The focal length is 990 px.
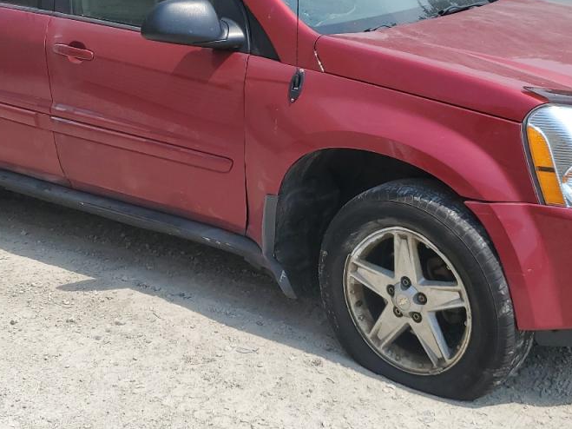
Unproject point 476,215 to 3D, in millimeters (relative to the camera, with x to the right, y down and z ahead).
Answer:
(665, 4, 3454)

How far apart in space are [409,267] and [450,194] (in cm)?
31

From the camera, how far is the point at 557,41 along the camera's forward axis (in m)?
4.00

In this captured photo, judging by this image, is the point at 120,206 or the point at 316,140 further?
the point at 120,206

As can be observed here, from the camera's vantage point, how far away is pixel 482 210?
11.3ft

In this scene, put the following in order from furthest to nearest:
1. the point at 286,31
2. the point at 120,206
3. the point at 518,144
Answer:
the point at 120,206, the point at 286,31, the point at 518,144

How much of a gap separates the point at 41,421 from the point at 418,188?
1594mm

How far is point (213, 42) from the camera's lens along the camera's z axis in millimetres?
3982

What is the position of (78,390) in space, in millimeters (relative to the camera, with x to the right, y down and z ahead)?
(-787, 665, 3798)

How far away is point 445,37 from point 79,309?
6.67 feet

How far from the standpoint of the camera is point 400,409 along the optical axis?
3636mm

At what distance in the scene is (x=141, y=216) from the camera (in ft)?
14.9

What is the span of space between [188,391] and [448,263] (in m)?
1.10

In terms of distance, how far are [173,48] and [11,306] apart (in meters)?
1.41

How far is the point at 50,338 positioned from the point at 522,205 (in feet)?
6.82

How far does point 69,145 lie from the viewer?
4.78 metres

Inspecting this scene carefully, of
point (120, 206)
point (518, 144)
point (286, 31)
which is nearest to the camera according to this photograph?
point (518, 144)

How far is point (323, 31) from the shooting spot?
3942 millimetres

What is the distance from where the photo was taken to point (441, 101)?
3.51 m

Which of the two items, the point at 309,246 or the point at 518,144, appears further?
the point at 309,246

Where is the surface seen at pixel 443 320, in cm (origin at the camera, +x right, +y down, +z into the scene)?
(59, 40, 374)

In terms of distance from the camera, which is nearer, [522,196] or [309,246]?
[522,196]

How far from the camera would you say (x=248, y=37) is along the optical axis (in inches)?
159
